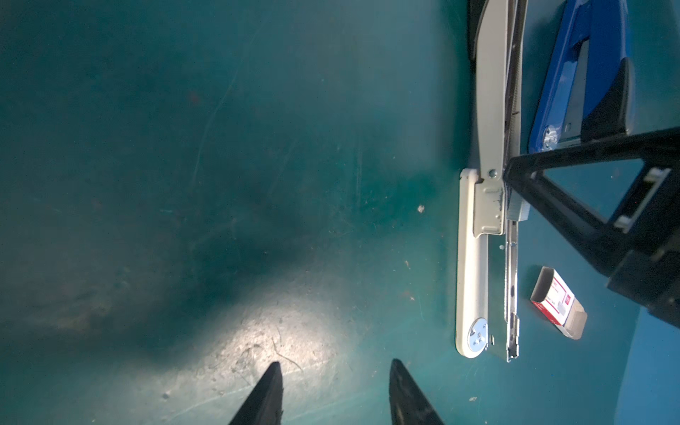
depth of pixel (341, 228)
Reply in plain English. -> The depth is 14.6 cm.
Which one's further back, pixel (205, 325) or pixel (536, 266)? Reply in plain English. -> Pixel (536, 266) is further away.
what depth is pixel (435, 249) at
Reply in plain English. -> Approximately 18.4 cm.
